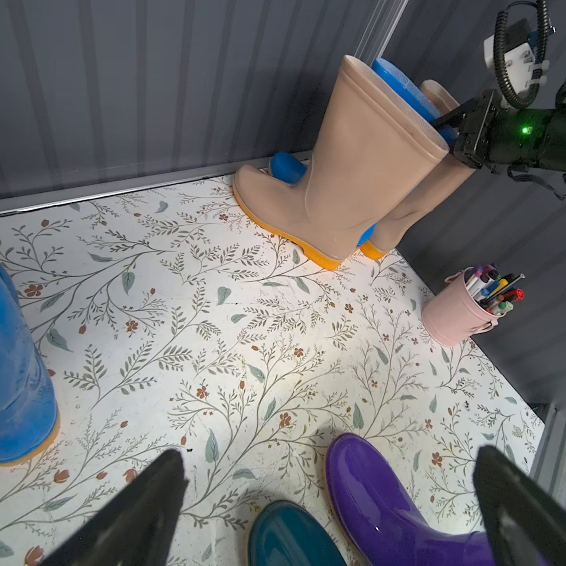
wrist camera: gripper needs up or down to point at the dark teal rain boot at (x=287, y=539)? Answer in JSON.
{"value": "down"}
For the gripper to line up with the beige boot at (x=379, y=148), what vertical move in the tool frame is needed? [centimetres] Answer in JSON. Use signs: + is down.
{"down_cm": -4.8}
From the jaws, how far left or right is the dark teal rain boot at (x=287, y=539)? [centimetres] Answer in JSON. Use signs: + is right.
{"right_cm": -3.7}
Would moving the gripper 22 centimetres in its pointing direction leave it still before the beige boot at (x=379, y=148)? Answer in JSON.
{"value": true}
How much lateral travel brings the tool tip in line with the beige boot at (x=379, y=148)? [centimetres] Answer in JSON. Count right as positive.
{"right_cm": 6.7}
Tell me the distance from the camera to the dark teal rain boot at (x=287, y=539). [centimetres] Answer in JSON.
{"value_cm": 30.1}
